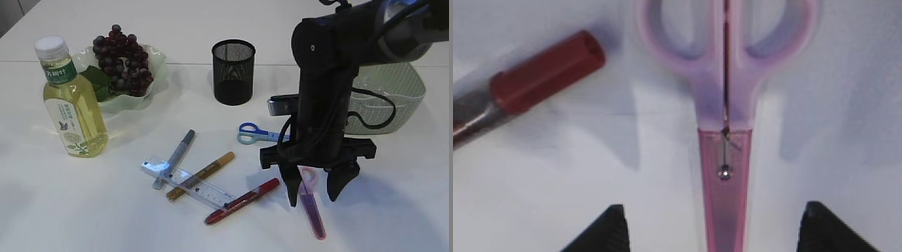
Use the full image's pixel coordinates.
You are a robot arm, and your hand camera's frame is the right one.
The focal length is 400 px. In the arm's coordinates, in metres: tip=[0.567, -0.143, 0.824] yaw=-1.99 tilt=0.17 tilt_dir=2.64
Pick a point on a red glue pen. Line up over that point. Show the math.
Red glue pen: pixel (535, 85)
Spot straight below the gripper: (711, 162)
Gap right in the picture ≈ -0.052 m
Gap up in the picture ≈ 0.033 m
Picture right, in the arm's axes = (cos(yaw), sin(yaw)) = (cos(-1.99), sin(-1.99)) = (-0.407, -0.913)
Picture up, in the arm's axes = (-sin(yaw), cos(yaw)) = (0.913, -0.407)
Move = gap right · picture right + gap up · picture up = -0.052 · (-0.407, -0.913) + 0.033 · (0.913, -0.407) = (0.051, 0.034) m
New position = tip + move = (0.567, -0.143) + (0.051, 0.034) = (0.618, -0.109) m
Length of the move = √(0.051² + 0.034²) = 0.061 m
Already lined up (within 0.02 m)? 0.061 ≥ 0.02, so no
